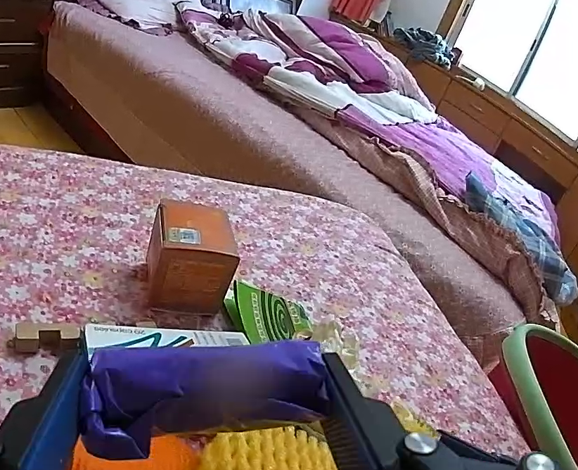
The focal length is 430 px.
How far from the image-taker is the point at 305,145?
3.255 feet

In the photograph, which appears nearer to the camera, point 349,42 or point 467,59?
point 349,42

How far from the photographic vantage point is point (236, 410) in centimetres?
10.0

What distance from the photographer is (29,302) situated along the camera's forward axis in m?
0.20

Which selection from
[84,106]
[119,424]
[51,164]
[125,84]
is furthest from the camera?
[84,106]

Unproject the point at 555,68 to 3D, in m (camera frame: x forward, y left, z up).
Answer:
(2.849, -2.239, 1.325)

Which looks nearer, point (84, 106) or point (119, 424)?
point (119, 424)

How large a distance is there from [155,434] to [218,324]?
16.1 cm

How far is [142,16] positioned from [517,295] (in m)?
1.64

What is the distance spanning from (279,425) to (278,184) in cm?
84.4

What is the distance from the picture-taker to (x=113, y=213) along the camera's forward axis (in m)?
0.30

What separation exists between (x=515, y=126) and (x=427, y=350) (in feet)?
9.72

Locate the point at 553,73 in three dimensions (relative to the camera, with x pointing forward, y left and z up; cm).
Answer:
(286.9, -221.9, 128.7)

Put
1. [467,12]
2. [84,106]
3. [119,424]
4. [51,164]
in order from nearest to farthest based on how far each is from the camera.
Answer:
[119,424] → [51,164] → [84,106] → [467,12]

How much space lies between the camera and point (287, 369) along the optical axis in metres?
0.11

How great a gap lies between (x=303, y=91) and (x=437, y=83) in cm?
222.9

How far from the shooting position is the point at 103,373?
0.10m

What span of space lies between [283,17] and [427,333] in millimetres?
1720

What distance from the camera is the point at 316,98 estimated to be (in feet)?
3.77

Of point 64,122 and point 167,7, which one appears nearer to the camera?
point 64,122

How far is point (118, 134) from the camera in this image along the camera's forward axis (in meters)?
1.23

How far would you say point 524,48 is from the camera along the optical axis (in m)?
2.96

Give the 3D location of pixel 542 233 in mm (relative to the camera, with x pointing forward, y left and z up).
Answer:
(982, -663, 9)
